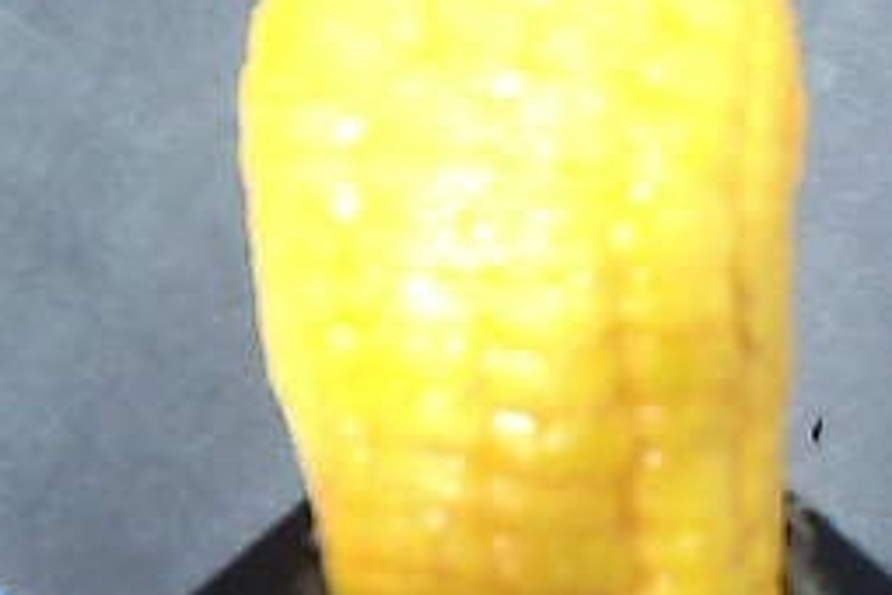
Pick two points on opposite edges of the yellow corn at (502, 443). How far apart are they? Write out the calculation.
Real size ~ 3.3 cm
Edges: (300, 449), (786, 435)
Size in pixels = sqrt((786 - 300)**2 + (449 - 435)**2) = 486 px
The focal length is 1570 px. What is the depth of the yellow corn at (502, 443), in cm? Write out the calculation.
Depth = focal length * real size / size in pixels = 1570 * 3.3 / 486 = 10.7 cm
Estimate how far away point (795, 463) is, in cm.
39.4
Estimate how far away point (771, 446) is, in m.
0.109
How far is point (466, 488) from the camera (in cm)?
10.0
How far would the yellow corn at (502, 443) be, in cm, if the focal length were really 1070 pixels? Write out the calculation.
Depth = focal length * real size / size in pixels = 1070 * 3.3 / 486 = 7.3 cm
